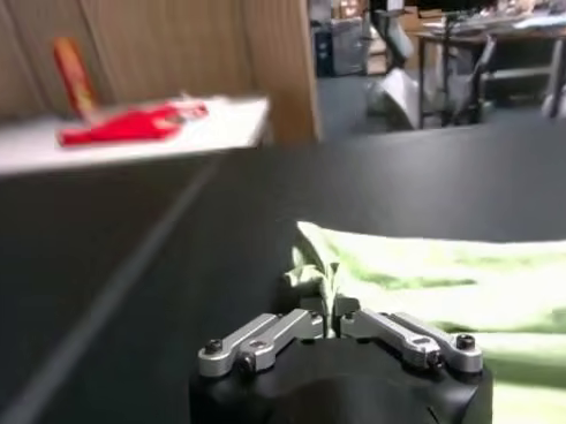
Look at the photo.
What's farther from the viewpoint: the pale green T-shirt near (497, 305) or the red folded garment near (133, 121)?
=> The red folded garment.
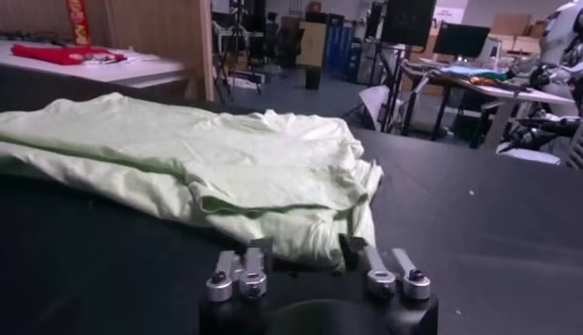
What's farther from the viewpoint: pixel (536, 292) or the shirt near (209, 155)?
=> The shirt near (209, 155).
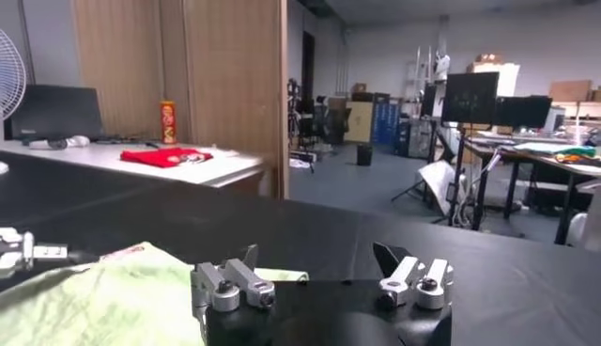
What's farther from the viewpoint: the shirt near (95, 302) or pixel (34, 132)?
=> Pixel (34, 132).
